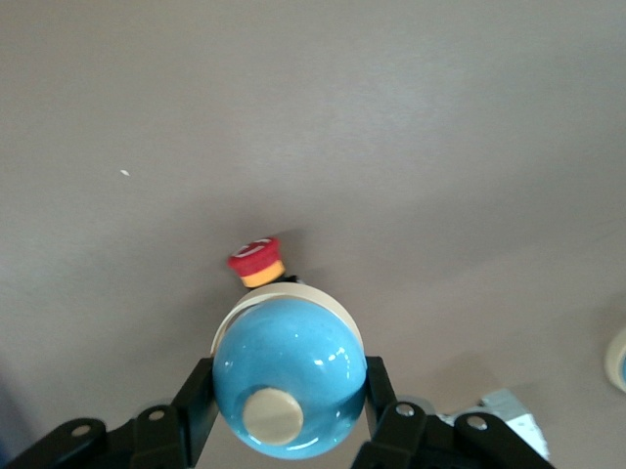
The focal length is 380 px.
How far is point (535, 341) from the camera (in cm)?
30.7
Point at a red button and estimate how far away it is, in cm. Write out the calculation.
Location: (255, 256)
Opposite edges: (233, 268), (279, 245)
Span in pixels = sqrt((279 - 233)**2 + (268 - 245)**2) = 51 px
True span ~ 3.5 cm
Distance from the camera = focal length * true span / span in pixels = 380 * 3.5 / 51 = 26.1 cm
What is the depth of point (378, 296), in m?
0.295
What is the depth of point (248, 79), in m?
0.266
